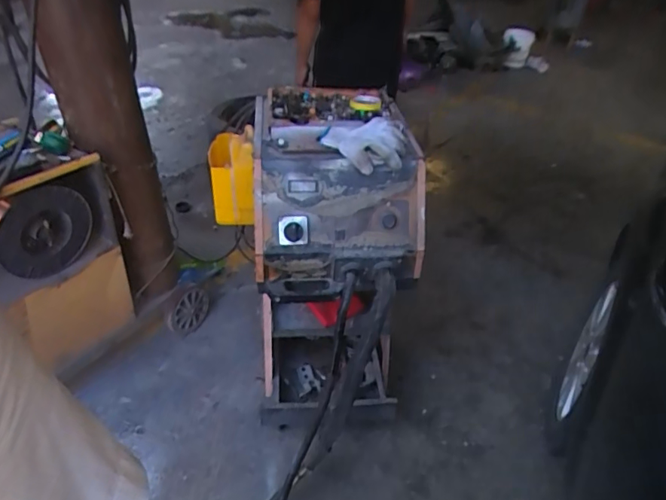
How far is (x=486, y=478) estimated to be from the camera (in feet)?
4.543

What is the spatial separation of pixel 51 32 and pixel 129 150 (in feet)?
1.051

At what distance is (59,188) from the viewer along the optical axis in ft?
4.134

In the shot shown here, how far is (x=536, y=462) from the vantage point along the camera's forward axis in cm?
132.6

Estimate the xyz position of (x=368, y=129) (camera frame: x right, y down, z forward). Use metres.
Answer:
(0.078, -0.262, 1.078)

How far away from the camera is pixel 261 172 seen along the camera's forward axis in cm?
102.0

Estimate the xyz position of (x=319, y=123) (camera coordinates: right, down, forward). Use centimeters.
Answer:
(-3.2, -28.6, 111.9)

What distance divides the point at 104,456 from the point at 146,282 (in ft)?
4.670

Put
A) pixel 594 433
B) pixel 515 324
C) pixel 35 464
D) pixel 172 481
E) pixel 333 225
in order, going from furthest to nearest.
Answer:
pixel 515 324 > pixel 172 481 > pixel 594 433 > pixel 333 225 > pixel 35 464

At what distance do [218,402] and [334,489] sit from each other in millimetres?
448

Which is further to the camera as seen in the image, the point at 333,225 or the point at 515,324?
the point at 515,324

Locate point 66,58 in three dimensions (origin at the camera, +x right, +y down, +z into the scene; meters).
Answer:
(-0.649, -0.467, 1.203)

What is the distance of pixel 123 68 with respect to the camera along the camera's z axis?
1.271 metres

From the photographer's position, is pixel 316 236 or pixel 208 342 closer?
pixel 316 236

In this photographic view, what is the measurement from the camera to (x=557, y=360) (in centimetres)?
175.9

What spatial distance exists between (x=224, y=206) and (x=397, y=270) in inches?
17.22

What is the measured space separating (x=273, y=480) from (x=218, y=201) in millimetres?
822

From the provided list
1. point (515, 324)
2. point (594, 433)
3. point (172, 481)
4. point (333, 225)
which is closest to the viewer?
point (333, 225)

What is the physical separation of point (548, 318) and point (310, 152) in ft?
3.992

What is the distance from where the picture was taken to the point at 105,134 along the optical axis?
50.94 inches

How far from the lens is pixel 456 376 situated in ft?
5.306

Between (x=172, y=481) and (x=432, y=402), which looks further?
(x=432, y=402)

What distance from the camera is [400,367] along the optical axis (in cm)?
166.6
